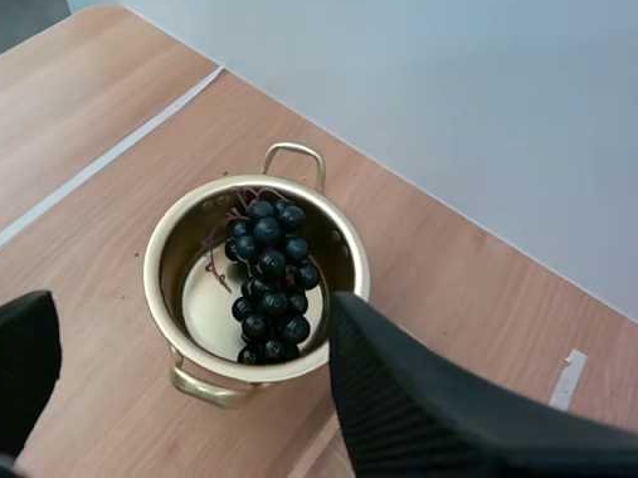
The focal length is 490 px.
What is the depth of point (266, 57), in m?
0.526
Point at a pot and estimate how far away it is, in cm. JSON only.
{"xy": [188, 301], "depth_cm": 41.1}
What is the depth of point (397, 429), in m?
0.075
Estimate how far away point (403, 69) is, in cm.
41.4
